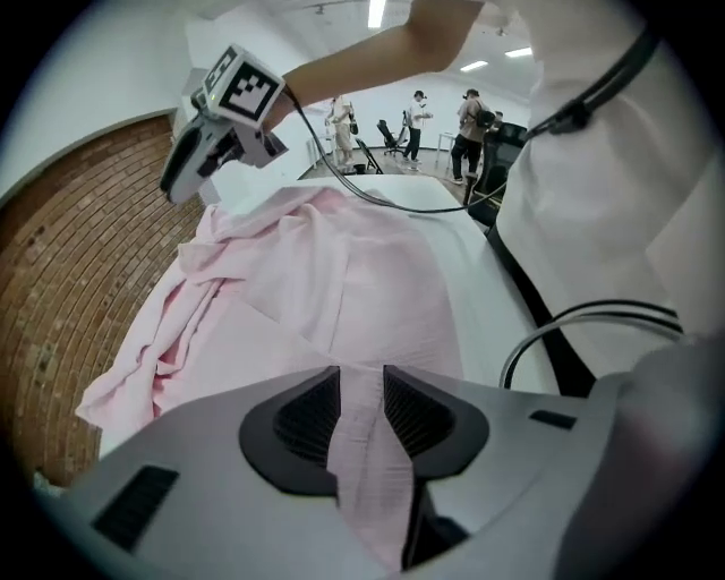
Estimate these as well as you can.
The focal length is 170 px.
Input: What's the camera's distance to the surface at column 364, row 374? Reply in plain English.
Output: Its depth is about 124 millimeters.
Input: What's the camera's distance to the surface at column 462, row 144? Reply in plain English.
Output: Its depth is about 1989 millimeters.
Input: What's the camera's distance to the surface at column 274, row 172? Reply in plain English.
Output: Its depth is about 2093 millimeters.
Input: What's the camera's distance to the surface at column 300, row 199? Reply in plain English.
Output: Its depth is about 260 millimeters.
